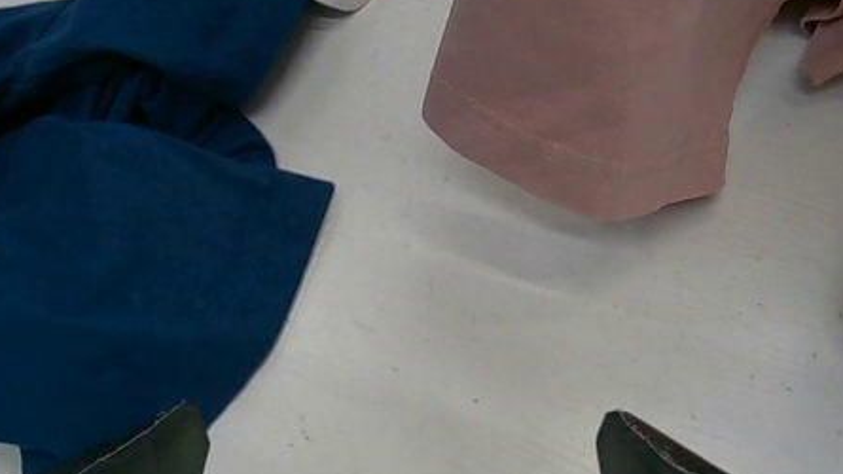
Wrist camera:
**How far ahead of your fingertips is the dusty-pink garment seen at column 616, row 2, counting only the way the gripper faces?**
0.115 metres

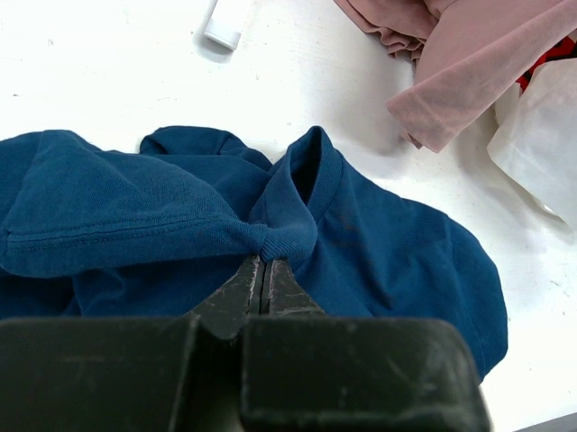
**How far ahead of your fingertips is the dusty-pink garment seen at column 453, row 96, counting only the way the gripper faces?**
0.158 metres

